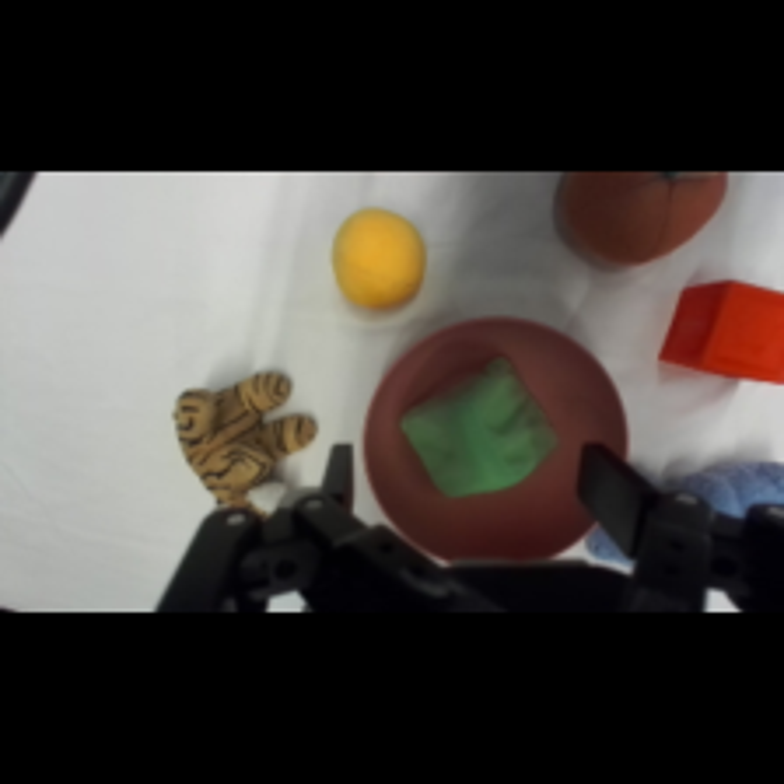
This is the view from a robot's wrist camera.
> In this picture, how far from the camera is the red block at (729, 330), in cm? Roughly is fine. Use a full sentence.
Relative to the camera, the red block at (729, 330) sits at a depth of 28 centimetres.
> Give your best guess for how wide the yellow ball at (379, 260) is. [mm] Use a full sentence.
The physical width of the yellow ball at (379, 260) comes out to 61 millimetres.
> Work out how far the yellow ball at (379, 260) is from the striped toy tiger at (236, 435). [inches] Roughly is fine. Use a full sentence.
In the real scene, the yellow ball at (379, 260) and the striped toy tiger at (236, 435) are separated by 7 inches, point to point.
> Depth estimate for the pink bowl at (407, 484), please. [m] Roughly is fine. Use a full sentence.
The distance between the lens and the pink bowl at (407, 484) is 0.33 metres.
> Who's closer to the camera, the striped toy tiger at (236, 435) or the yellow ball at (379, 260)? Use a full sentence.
Depth-wise, of the striped toy tiger at (236, 435) and the yellow ball at (379, 260), the nearer is the yellow ball.
